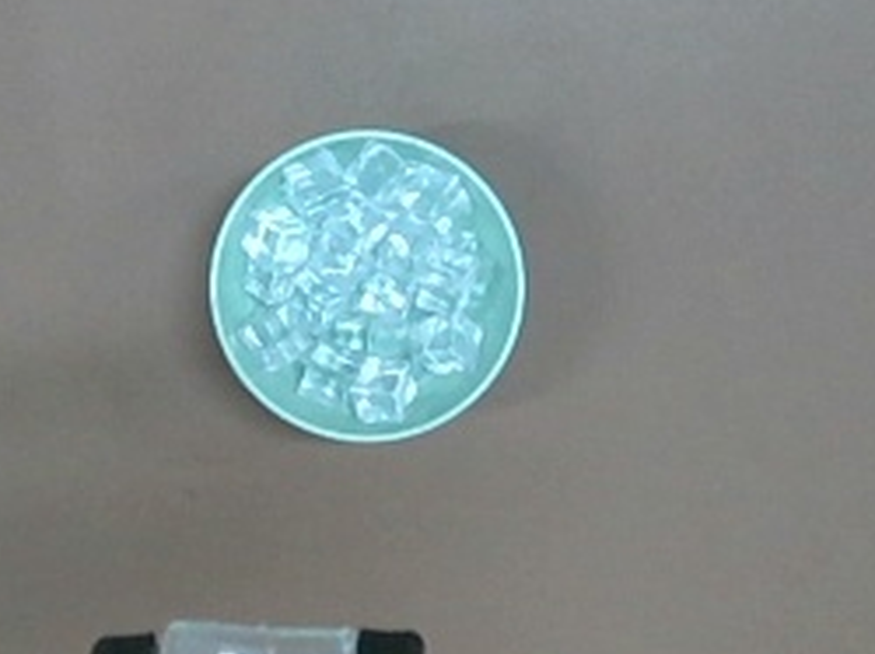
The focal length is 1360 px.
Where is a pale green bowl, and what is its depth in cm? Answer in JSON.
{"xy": [239, 288], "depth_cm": 59.5}
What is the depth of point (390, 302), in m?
0.60
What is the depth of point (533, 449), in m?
0.63
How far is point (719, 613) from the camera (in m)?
0.64
